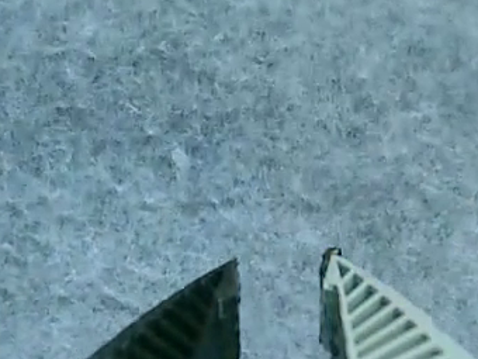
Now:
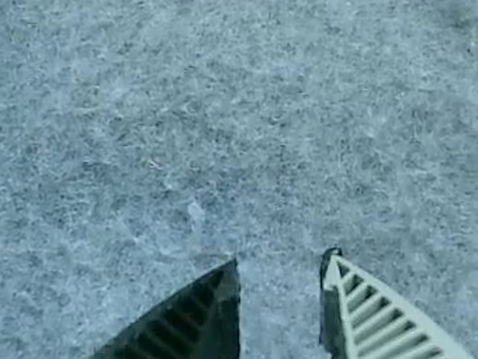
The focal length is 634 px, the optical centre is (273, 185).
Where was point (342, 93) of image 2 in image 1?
[333, 28]
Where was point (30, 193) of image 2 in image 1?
[2, 141]
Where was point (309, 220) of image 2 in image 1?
[299, 164]
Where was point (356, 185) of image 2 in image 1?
[348, 128]
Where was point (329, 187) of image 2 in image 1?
[320, 131]
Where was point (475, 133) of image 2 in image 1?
[474, 70]
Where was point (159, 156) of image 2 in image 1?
[138, 99]
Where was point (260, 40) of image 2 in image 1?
out of view
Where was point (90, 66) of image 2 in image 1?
out of view
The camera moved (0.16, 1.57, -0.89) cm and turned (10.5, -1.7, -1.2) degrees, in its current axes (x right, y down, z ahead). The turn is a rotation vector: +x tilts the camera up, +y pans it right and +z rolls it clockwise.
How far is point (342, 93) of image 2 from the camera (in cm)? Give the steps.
Match in image 1: (333, 28)
Lens distortion: small
Without the rotation = (333, 28) rotated by (-10.5, 1.7, 1.2) degrees = (352, 148)
Parallax in y = 148 - 93 = 55 px
Pixels from centre = 148 - 185 = -37 px
Depth = (focal length * move down - pixels from centre * move ahead) / parallax = (634 * 1.57 - (-37) * (-0.89)) / 55 = (995.38 - 32.93) / 55 = 962.45 / 55 = 17.5 cm
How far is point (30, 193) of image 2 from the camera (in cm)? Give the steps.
Match in image 1: (2, 141)
Lens distortion: small
Without the rotation = (2, 141) rotated by (-10.5, 1.7, 1.2) degrees = (23, 252)
Parallax in y = 252 - 193 = 59 px
Pixels from centre = 252 - 185 = 67 px
Depth = (focal length * move down - pixels from centre * move ahead) / parallax = (634 * 1.57 - 67 * (-0.89)) / 59 = (995.38 - (-59.63)) / 59 = 1055.01 / 59 = 17.9 cm
